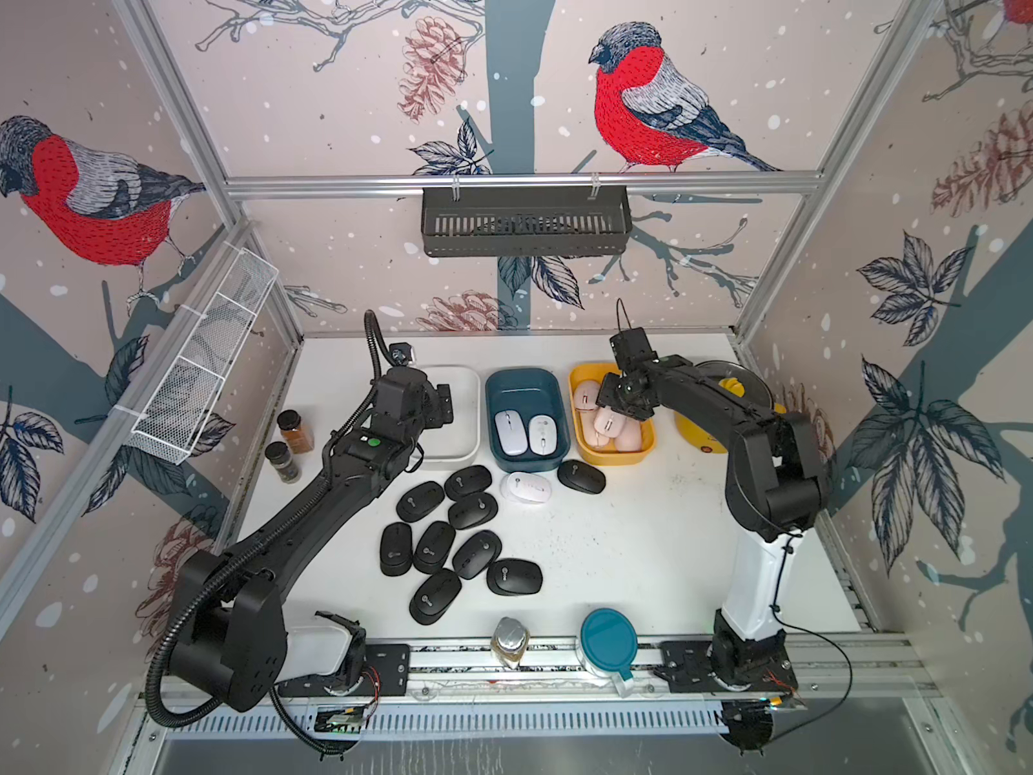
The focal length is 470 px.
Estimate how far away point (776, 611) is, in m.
0.612
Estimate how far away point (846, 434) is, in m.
0.881
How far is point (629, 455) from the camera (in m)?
0.984
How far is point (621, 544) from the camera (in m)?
0.890
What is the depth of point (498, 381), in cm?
106.1
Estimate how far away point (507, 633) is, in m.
0.681
